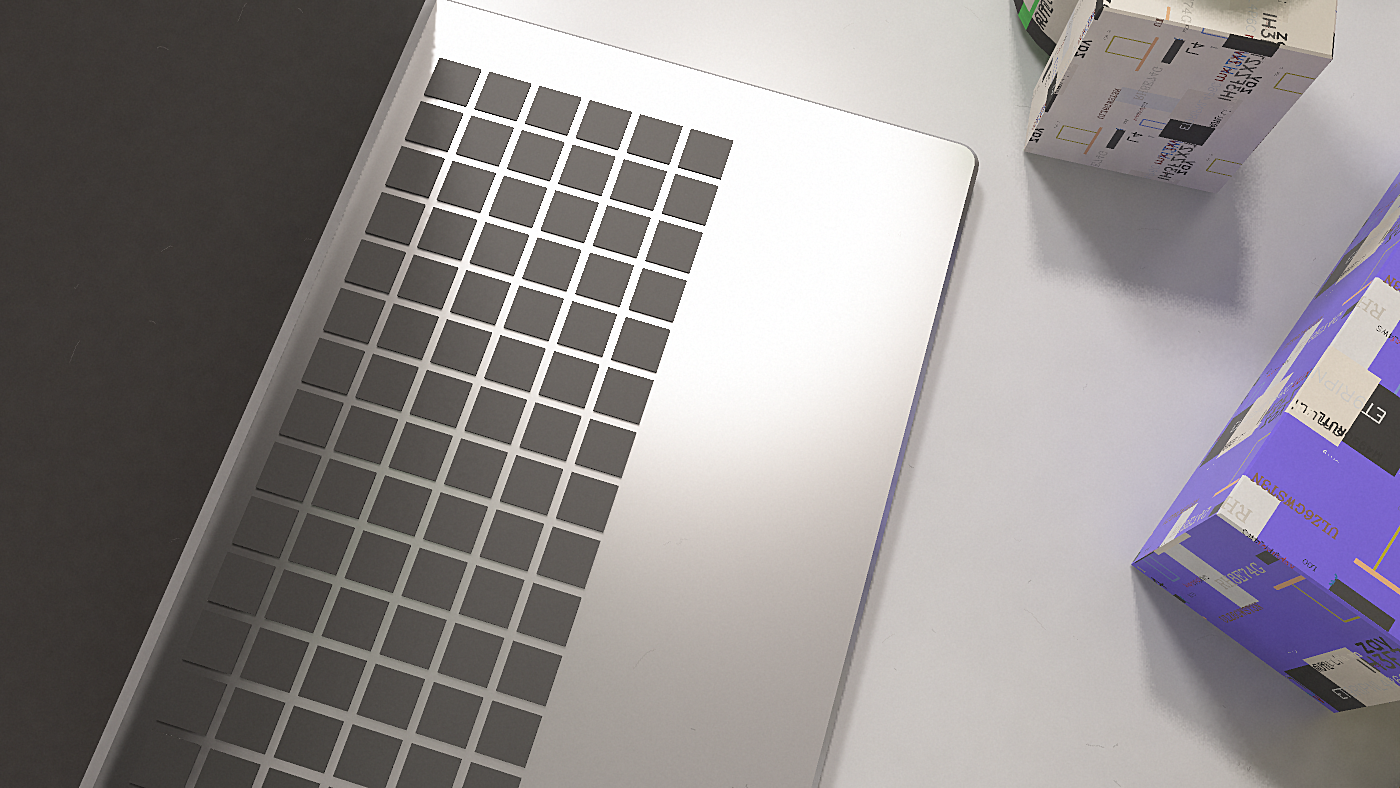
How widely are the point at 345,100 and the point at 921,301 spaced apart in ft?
0.67

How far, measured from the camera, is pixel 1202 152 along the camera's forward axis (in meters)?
0.46

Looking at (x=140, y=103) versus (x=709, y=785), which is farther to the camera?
(x=709, y=785)

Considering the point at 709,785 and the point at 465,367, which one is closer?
the point at 709,785

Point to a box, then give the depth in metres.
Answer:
(1176, 84), 0.429 metres

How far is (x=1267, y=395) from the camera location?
1.385ft

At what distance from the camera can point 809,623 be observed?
1.362 feet

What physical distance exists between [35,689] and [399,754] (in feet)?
0.34

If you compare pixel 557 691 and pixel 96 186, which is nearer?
pixel 96 186

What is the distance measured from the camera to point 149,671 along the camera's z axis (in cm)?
40.4

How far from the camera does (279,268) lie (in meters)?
0.42

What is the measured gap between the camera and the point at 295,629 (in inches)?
16.12

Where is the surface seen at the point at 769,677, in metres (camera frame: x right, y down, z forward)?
(0.022, 0.088, 0.409)

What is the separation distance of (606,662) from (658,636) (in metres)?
0.02

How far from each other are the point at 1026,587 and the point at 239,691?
0.825ft

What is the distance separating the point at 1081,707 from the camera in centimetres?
42.1

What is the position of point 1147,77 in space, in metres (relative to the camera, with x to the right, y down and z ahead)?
(0.146, -0.103, 0.429)

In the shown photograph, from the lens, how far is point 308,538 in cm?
41.8
